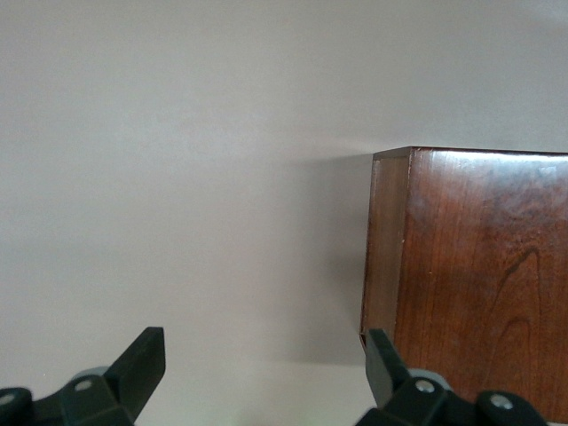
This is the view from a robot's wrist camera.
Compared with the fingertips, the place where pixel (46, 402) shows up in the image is lower.
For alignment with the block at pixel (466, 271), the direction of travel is right.
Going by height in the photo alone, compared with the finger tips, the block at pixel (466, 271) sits higher.
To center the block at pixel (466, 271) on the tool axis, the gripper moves 23.0cm to the right and 2.7cm down.
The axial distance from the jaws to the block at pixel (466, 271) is 25.4cm.
